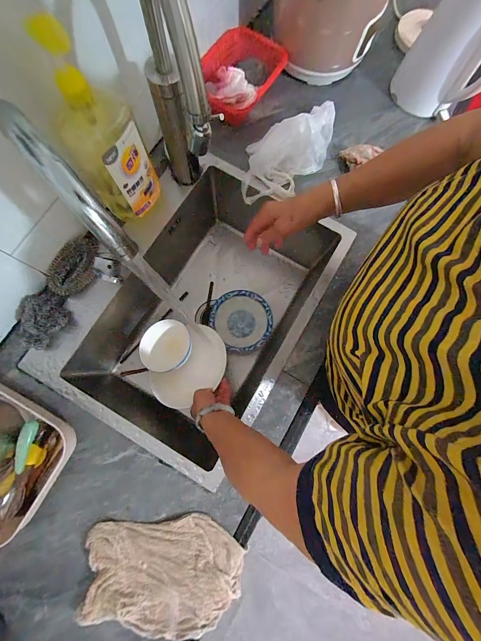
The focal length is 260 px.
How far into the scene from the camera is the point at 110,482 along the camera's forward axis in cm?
45.5

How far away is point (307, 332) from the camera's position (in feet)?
1.70

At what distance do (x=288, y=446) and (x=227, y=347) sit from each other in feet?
0.88

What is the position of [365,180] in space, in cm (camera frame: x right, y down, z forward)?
(18.2, -20.4, 38.3)

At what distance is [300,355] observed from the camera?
20.06 inches

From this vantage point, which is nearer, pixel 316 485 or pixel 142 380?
pixel 316 485

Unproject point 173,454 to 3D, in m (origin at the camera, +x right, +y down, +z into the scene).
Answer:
(-0.118, 0.236, 0.463)

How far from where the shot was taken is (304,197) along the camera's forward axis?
403 mm

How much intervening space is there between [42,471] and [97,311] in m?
0.28

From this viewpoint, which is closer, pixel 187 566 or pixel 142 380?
pixel 187 566

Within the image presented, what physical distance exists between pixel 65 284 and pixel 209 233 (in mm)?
400

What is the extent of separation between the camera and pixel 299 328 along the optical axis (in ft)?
1.70

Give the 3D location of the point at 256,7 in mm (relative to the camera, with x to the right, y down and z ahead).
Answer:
(42, -791, 663)

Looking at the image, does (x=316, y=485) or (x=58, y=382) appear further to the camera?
(x=58, y=382)

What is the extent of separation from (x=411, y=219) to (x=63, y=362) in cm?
58.2

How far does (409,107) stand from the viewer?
62.9 centimetres

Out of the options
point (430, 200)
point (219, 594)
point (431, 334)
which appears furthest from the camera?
point (219, 594)

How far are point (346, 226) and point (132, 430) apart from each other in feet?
1.93

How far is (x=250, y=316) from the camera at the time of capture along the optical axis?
70.8 centimetres

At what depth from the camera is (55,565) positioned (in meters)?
0.43

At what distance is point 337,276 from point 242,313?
0.27 metres

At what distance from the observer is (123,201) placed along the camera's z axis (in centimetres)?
46.6

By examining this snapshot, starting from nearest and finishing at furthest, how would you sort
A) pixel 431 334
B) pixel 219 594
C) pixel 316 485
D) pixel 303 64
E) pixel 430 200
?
pixel 431 334
pixel 316 485
pixel 430 200
pixel 219 594
pixel 303 64
